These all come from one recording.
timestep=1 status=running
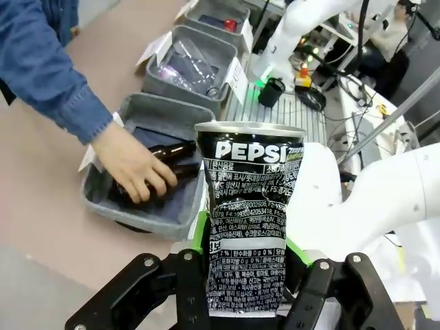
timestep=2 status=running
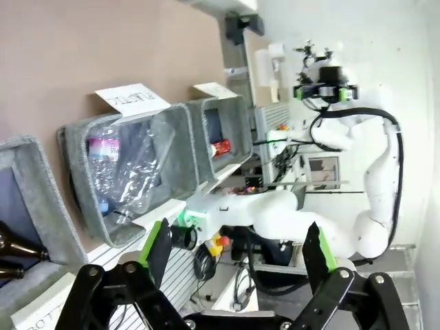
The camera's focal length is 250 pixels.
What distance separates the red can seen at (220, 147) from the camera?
~80.6 cm

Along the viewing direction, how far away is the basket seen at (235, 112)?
~87.3 cm

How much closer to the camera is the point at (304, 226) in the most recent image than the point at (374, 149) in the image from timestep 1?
22.8 cm

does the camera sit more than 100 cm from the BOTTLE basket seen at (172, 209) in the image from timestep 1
No

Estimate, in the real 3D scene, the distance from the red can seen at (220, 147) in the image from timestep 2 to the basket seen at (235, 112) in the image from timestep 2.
~15.5 cm

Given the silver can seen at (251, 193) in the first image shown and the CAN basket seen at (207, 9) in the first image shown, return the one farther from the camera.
The CAN basket

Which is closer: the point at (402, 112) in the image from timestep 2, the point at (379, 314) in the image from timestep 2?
The point at (379, 314) in the image from timestep 2

